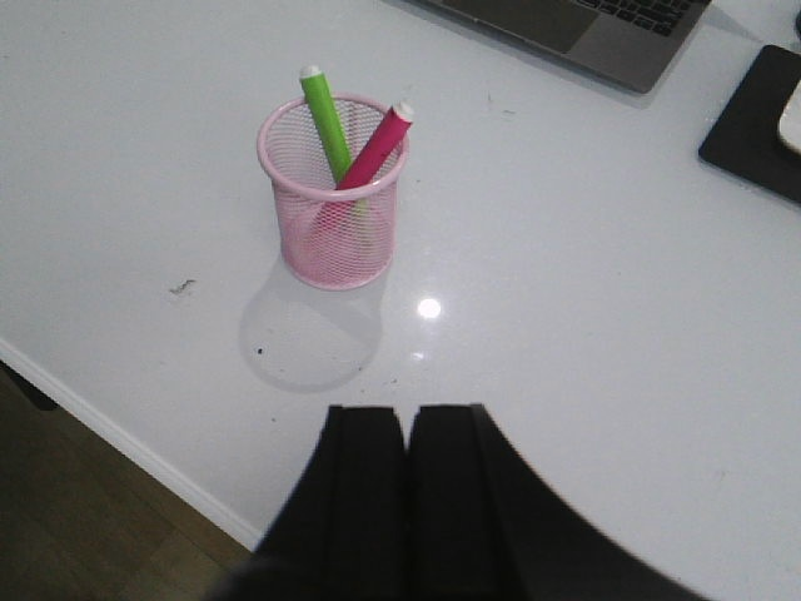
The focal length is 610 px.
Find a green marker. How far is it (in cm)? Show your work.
Location: (313, 80)
Endpoints: (308, 67), (344, 173)
Span in the image = sqrt((344 - 308)^2 + (173 - 67)^2) = 112 px
Real span ≈ 6.6 cm
Distance from the camera = focal length * real span / span in the image = 610 * 6.6 / 112 = 35.9 cm
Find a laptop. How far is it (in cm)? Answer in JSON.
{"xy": [627, 40], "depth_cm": 58.9}
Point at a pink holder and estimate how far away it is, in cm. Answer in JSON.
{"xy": [338, 232], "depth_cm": 37.3}
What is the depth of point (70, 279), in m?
0.418
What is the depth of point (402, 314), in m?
0.414
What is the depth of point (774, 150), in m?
0.519
